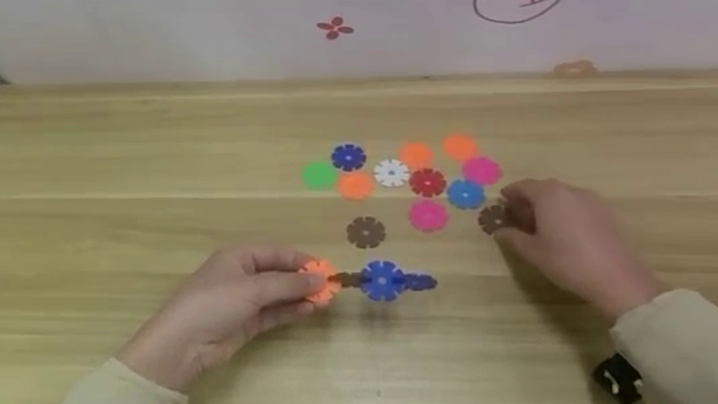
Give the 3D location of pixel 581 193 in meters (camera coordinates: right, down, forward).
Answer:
(0.159, -0.009, 0.486)

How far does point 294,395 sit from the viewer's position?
0.496 metres

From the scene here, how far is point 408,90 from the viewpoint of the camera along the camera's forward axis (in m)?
0.663

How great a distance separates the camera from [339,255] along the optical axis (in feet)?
1.838

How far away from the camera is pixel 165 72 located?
66.2 cm

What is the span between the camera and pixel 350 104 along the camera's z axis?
0.648m

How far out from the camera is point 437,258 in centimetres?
56.1

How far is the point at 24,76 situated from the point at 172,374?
1.483ft

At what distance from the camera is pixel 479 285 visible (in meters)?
0.549

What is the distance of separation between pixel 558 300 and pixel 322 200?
0.689ft

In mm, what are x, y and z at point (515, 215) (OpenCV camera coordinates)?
(134, 11, 580)

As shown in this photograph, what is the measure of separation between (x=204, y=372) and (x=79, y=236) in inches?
8.57

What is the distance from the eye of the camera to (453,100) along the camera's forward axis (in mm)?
657

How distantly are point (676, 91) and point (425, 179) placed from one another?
0.928 ft

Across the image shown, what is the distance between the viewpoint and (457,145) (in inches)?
24.62

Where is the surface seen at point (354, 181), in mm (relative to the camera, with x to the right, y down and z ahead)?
(-4, -22, 599)
